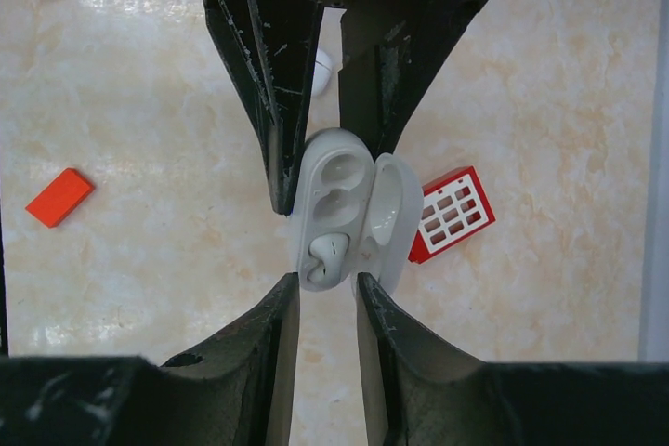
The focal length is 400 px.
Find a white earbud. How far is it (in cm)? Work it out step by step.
Location: (329, 245)
Edge pixels: (312, 256), (342, 263)
Size in pixels = sqrt((342 - 312)^2 + (263 - 256)^2) = 31 px
True size: about 1.1 cm
Depth = focal length * true size / size in pixels = 400 * 1.1 / 31 = 14.2 cm
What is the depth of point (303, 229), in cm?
13.6
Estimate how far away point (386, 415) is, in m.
0.071
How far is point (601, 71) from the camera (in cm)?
47.2
